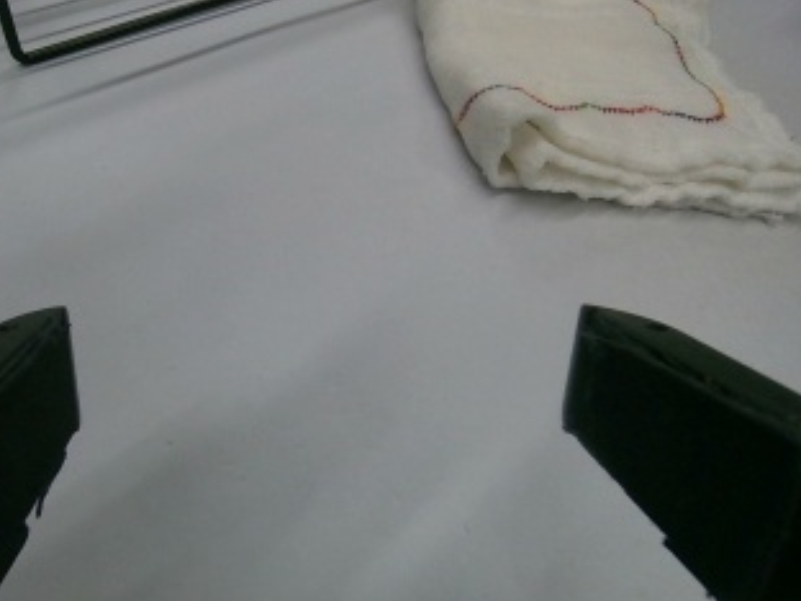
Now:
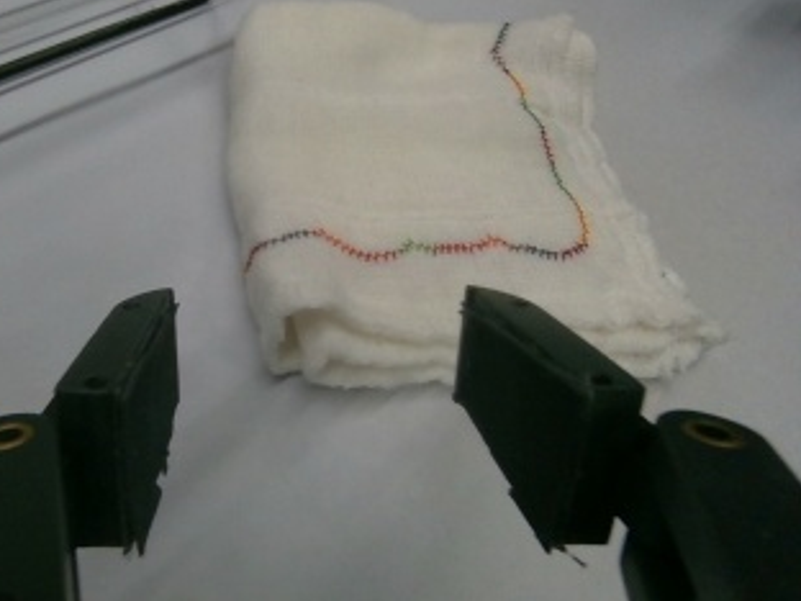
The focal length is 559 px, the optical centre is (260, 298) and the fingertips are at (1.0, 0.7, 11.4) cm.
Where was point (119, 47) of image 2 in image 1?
out of view
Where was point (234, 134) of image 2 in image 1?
[432, 35]
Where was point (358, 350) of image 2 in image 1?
[566, 157]
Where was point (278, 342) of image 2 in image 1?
[501, 155]
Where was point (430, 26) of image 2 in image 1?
out of view
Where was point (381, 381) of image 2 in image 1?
[580, 189]
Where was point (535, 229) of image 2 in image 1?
[681, 103]
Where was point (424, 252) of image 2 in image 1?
[598, 110]
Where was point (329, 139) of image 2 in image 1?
[510, 35]
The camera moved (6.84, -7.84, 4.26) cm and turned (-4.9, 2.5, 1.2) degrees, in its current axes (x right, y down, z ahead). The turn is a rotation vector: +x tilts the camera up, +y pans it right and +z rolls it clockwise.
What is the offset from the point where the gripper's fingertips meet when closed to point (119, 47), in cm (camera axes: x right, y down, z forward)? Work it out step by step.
Match in image 1: out of view, so can't triangulate
Estimated depth ≈ 21.5 cm
Right of the camera = (x - centre x) · depth / focal length = (119 - 260) · 21.5 / 559 = -5.4 cm
Down from the camera = (y - centre y) · depth / focal length = (47 - 298) · 21.5 / 559 = -9.7 cm
From the fingertips = (right, down, depth) - fingertips = (-5.4, -9.7, 21.5) - (1.0, 0.7, 11.4) = (-6.4, -10.4, 10.1) cm
Would closing now pinch that exact spot? no
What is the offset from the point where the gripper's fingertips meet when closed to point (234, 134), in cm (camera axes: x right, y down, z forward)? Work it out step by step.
Match in image 1: (432, 35)
Lens distortion: small
Corrected for the turn = (432, 35) rotated by (4.9, -2.5, -1.2) degrees = (407, -26)
Shift in x = 407 - 234 = 173 px
Pixels from centre = 407 - 260 = 147 px
Depth = (focal length · move right - pixels from centre · move ahead) / shift = (559 · 6.84 - 147 · 4.26) / 173 = (3823.56 - 626.22) / 173 = 3197.34 / 173 = 18.5 cm
Right of the camera = (x - centre x) · depth / focal length = (234 - 260) · 18.5 / 559 = -0.9 cm
Down from the camera = (y - centre y) · depth / focal length = (134 - 298) · 18.5 / 559 = -5.4 cm
From the fingertips = (right, down, depth) - fingertips = (-0.9, -5.4, 18.5) - (1.0, 0.7, 11.4) = (-1.9, -6.1, 7.1) cm
Would closing now pinch that exact spot? no
